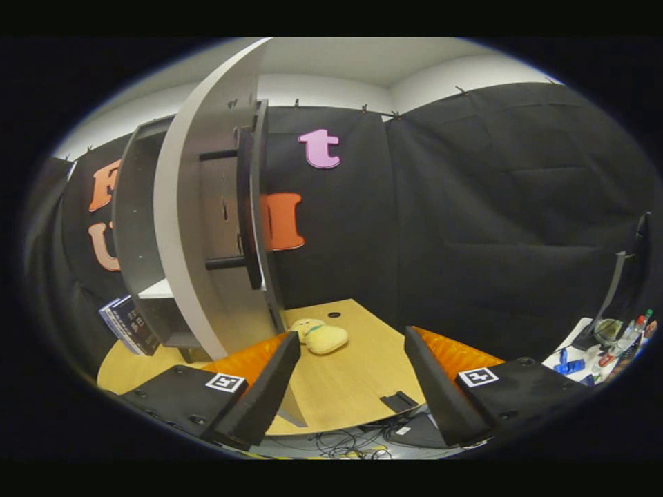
1. What depth would a depth sensor at the camera report for the surface at (349,165), in centimetres? Answer in JSON.
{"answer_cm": 102.0}
2. Quick check: how far is the surface at (349,165) from the surface at (472,333), in centimetres? Answer in JSON.
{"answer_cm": 108.3}
3. I need to know which of the surface at (380,406) and the surface at (411,321) is farther from the camera. Answer in JSON.
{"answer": "surface at (411,321)"}
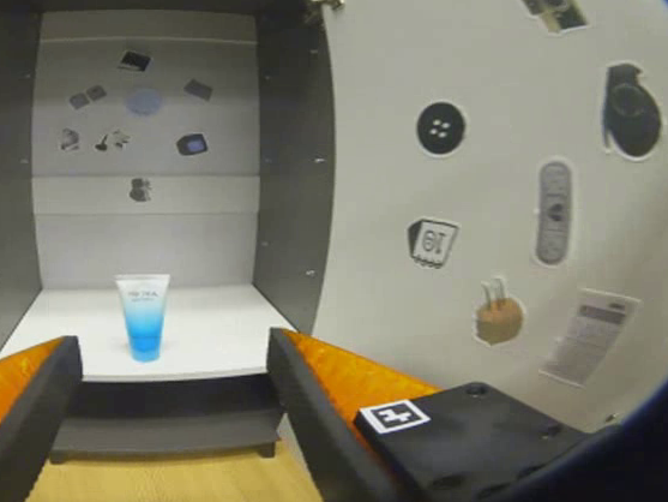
4. What depth would a depth sensor at the camera report for the surface at (198,246), in centimetres? Answer in JSON.
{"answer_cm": 62.0}
5. Quick check: how far is the surface at (277,139) from the surface at (196,43), in centimetres? Answer in JSON.
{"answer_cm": 24.2}
6. I need to know which of the surface at (277,139) and the surface at (377,252) is farther from the camera. Answer in JSON.
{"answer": "surface at (277,139)"}
